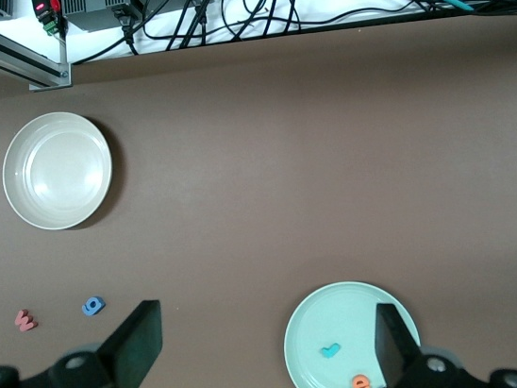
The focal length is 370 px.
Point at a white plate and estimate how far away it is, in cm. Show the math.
Pixel: (58, 160)
Opposite edges: (57, 112), (57, 228)
Apparent size = 228 - 112 = 116 px
Actual size ≈ 19.7 cm
Distance = focal length · actual size / apparent size = 370 · 19.7 / 116 = 62.8 cm
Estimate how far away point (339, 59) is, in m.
0.59
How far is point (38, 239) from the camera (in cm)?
62.8
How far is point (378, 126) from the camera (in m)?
0.57
